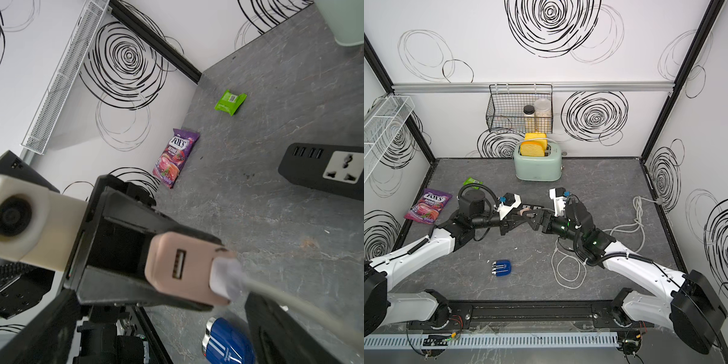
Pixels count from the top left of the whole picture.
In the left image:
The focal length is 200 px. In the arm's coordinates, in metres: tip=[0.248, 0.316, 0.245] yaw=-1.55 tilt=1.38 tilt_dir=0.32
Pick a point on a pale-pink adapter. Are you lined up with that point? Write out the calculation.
Pale-pink adapter: at (180, 268)
Where the gripper would land if lowered straight down: (164, 297)
Error right in the image: about 0.011 m
Error up in the image: about 0.010 m
Image right, in the arm's axes = (cos(yaw), sin(yaw)) = (cos(-1.55), sin(-1.55)) = (0.021, -1.000)
Image up, in the arm's axes = (-sin(yaw), cos(yaw)) = (1.000, 0.021)
Move = error right * image right + error up * image up = 0.011 * (0.021, -1.000) + 0.010 * (1.000, 0.021) = (0.010, -0.011) m
New position = tip + move = (0.248, 0.316) + (0.010, -0.011) = (0.258, 0.305) m
Distance to move = sqrt(0.010^2 + (-0.011)^2) = 0.015 m
Lined up (within 0.02 m)? 0.015 < 0.02, so yes
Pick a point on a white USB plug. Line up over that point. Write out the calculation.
White USB plug: at (224, 279)
Where the gripper would land if lowered straight down: (164, 297)
Error right in the image: about 0.020 m
Error up in the image: about 0.006 m
Image right, in the arm's axes = (cos(yaw), sin(yaw)) = (cos(-1.55), sin(-1.55)) = (0.021, -1.000)
Image up, in the arm's axes = (-sin(yaw), cos(yaw)) = (1.000, 0.021)
Move = error right * image right + error up * image up = 0.020 * (0.021, -1.000) + 0.006 * (1.000, 0.021) = (0.006, -0.020) m
New position = tip + move = (0.248, 0.316) + (0.006, -0.020) = (0.254, 0.296) m
Distance to move = sqrt(0.006^2 + (-0.020)^2) = 0.021 m
Lined up already (within 0.02 m)? 0.021 >= 0.02, so no
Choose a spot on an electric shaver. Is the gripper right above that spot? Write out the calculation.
Electric shaver: at (227, 343)
Where the gripper would land if lowered straight down: (164, 297)
Error right in the image: about -0.147 m (measured parallel to the ground, though from here the point appears right of the landing spot)
Error up in the image: about 0.011 m (measured parallel to the ground, though from here the point appears below the landing spot)
Image right, in the arm's axes = (cos(yaw), sin(yaw)) = (cos(-1.55), sin(-1.55)) = (0.021, -1.000)
Image up, in the arm's axes = (-sin(yaw), cos(yaw)) = (1.000, 0.021)
Move = error right * image right + error up * image up = -0.147 * (0.021, -1.000) + 0.011 * (1.000, 0.021) = (0.008, 0.147) m
New position = tip + move = (0.248, 0.316) + (0.008, 0.147) = (0.256, 0.463) m
Distance to move = sqrt(0.008^2 + 0.147^2) = 0.147 m
Lined up (within 0.02 m)? 0.147 >= 0.02, so no
